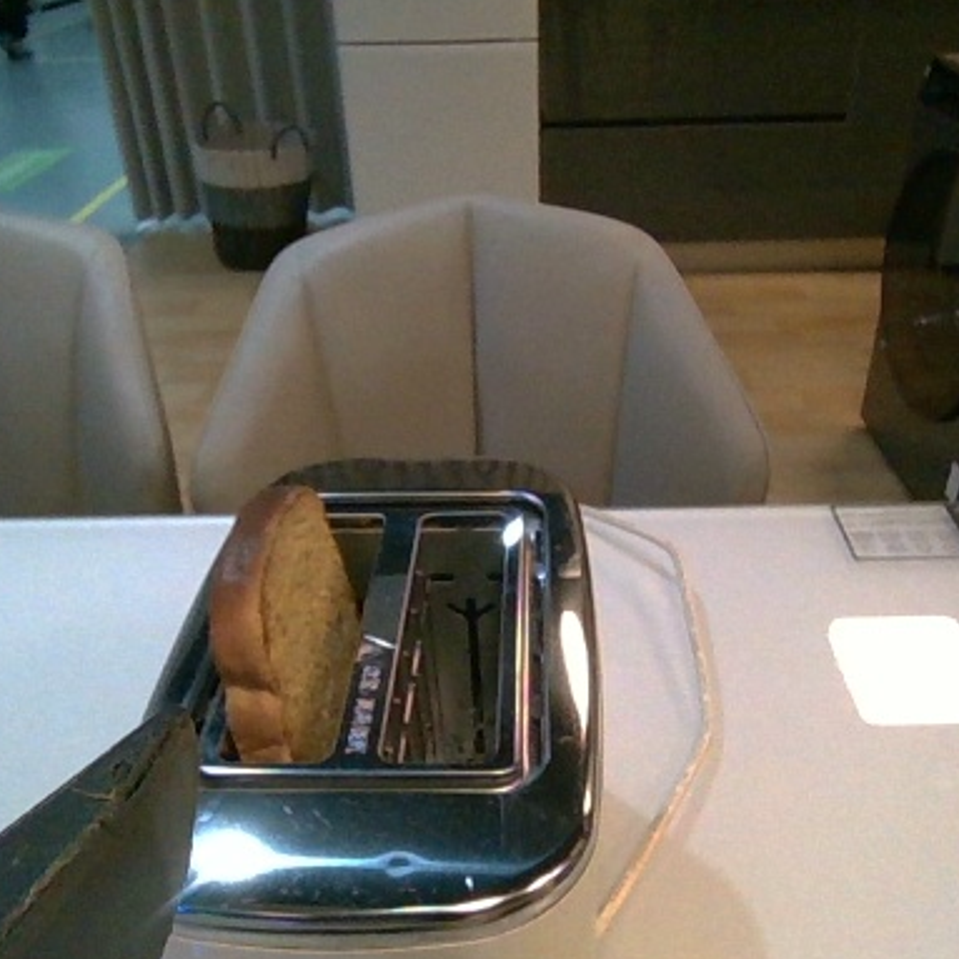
what sideways move puts the gripper in line with the toaster at (x=399, y=789) (mm)? Return JSON. Use signs: + is right.
=> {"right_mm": -45}
Teleop check: in the wrist view, should I jog up or down to line up with the toaster at (x=399, y=789), and how far (mm)? Return JSON. Count up as positive.
=> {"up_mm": -144}
If the hand keeps moving straight where it points, how far until the fingertips are level with the toaster at (x=399, y=789) (mm)? Return JSON.
=> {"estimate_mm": 138}
